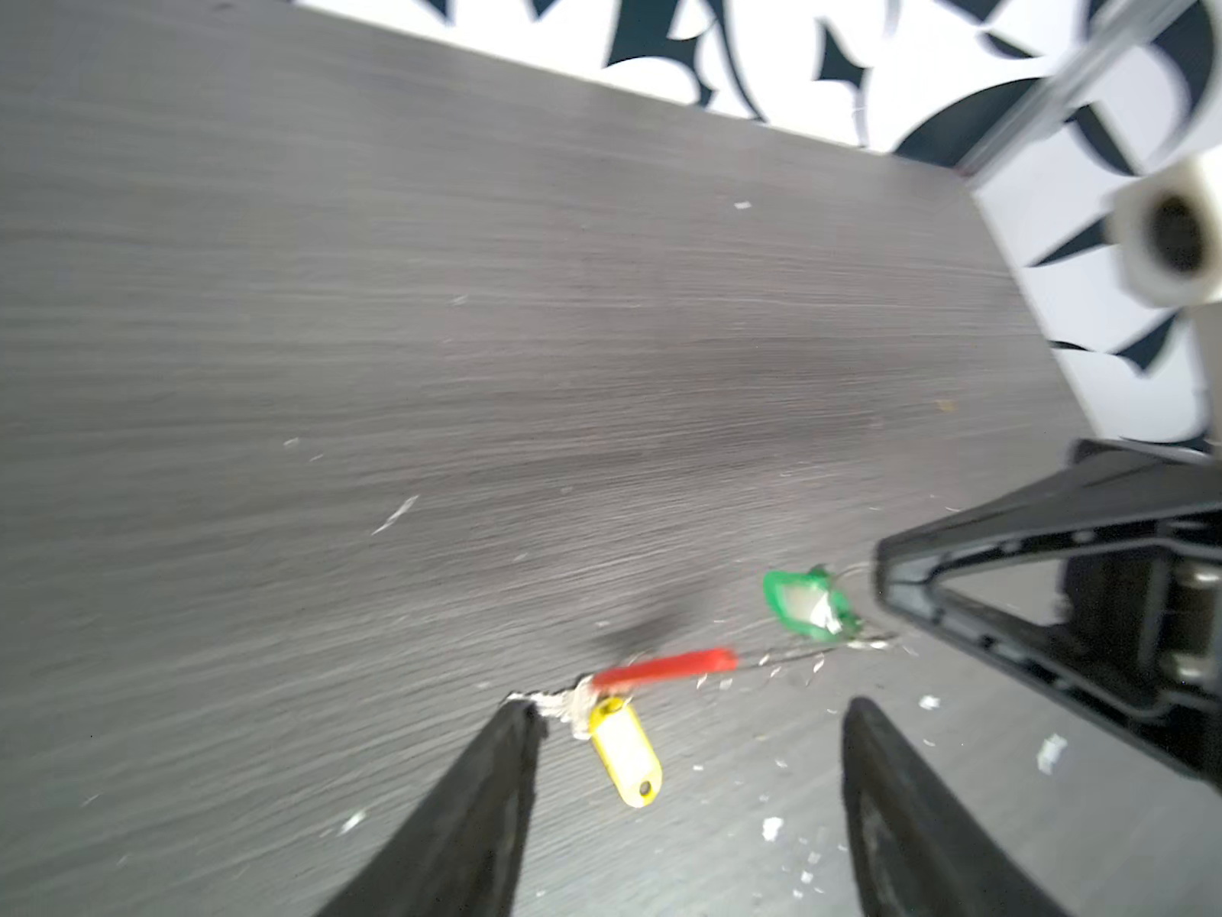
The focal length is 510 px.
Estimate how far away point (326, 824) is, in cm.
19.9
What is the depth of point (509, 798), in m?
0.082
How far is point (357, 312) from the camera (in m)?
0.279
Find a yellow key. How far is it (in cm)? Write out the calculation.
Position in the image: (625, 750)
Opposite edges: (601, 702), (651, 802)
Span in pixels = √((651 − 601)² + (802 − 702)²) = 112 px
Physical span ≈ 5.1 cm
Depth = focal length × physical span / span in pixels = 510 × 5.1 / 112 = 23.2 cm
